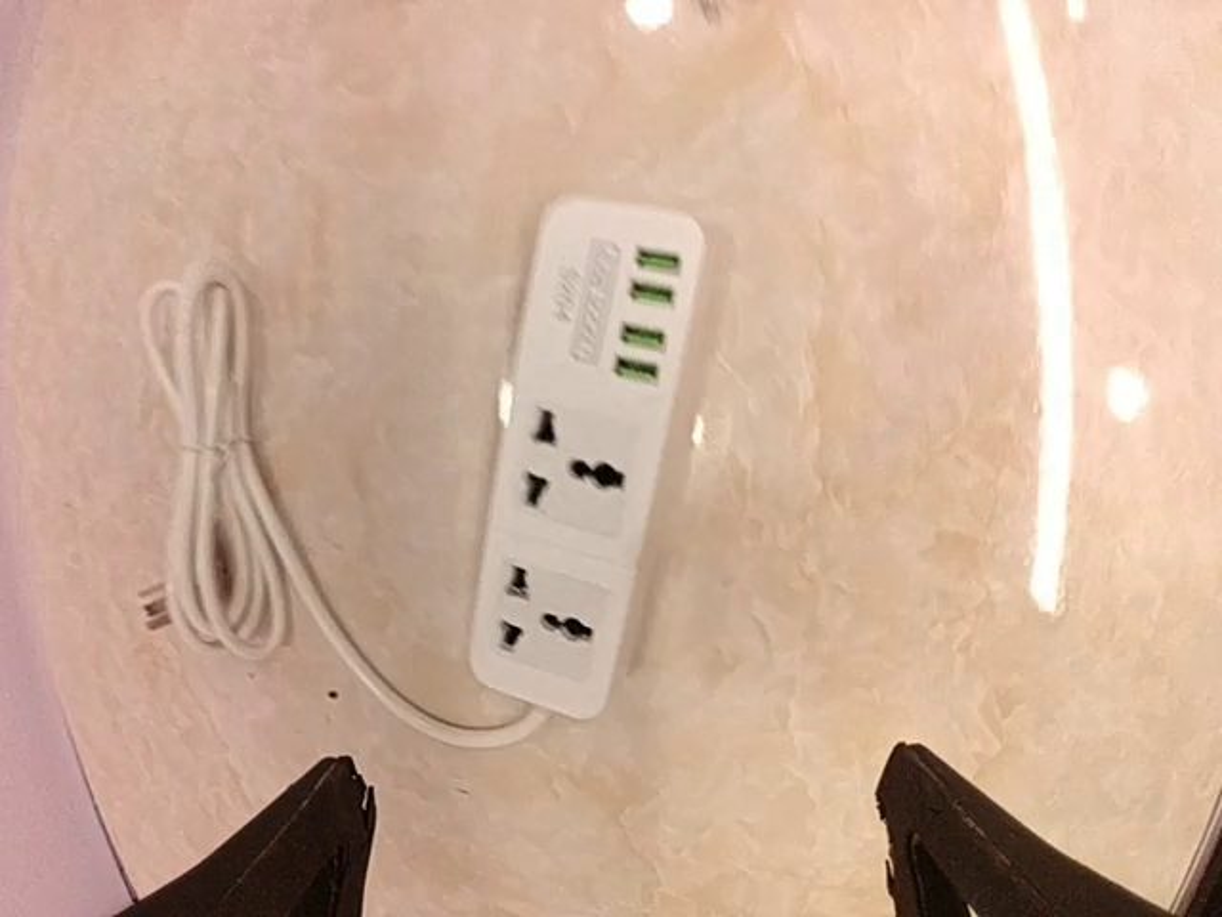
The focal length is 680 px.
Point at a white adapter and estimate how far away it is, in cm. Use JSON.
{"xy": [613, 304], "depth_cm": 18.7}
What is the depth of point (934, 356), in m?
0.192
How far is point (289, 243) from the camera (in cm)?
25.0
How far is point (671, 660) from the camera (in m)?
0.229
